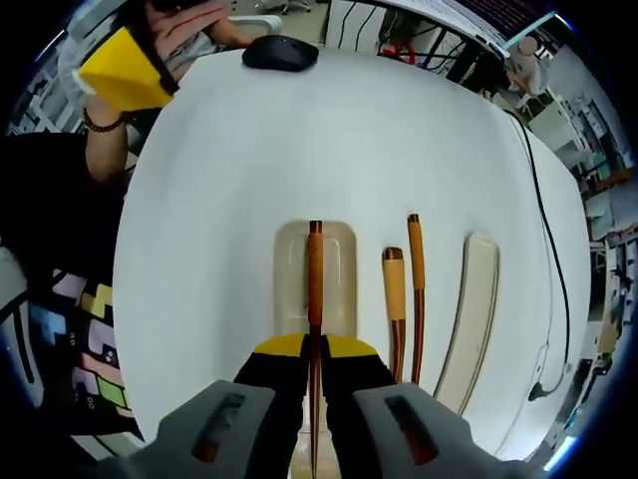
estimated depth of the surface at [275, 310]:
14.1 centimeters
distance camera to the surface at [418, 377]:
13.6 centimeters
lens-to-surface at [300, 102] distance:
18.2 centimeters
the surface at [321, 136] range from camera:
17.4 centimeters
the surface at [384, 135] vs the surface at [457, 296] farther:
the surface at [384, 135]
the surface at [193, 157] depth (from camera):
16.2 centimeters
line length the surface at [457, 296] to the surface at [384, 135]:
16.7 centimeters
